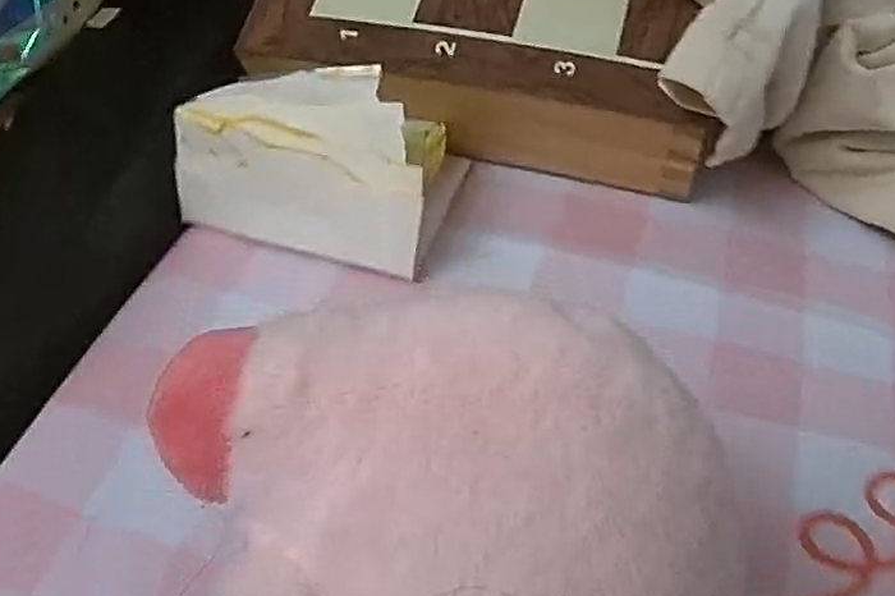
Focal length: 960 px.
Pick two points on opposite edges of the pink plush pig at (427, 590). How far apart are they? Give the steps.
True size: about 6.6 cm
Endpoints: (212, 590), (742, 590)
Apparent size = 742 - 212 = 530 px
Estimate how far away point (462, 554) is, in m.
0.107
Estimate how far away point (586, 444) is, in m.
0.113
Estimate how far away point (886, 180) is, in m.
0.299
